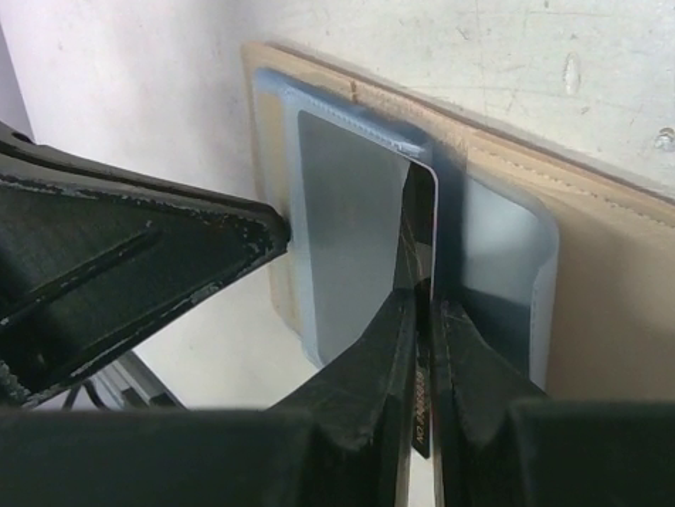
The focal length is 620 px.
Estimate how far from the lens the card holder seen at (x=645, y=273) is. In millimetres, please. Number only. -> 103
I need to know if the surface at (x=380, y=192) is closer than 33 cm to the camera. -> yes
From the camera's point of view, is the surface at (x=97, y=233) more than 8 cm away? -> yes
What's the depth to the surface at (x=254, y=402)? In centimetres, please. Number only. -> 31.6
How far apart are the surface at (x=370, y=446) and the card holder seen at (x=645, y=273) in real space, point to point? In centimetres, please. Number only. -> 6.6
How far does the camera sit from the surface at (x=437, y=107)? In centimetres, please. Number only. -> 13.8
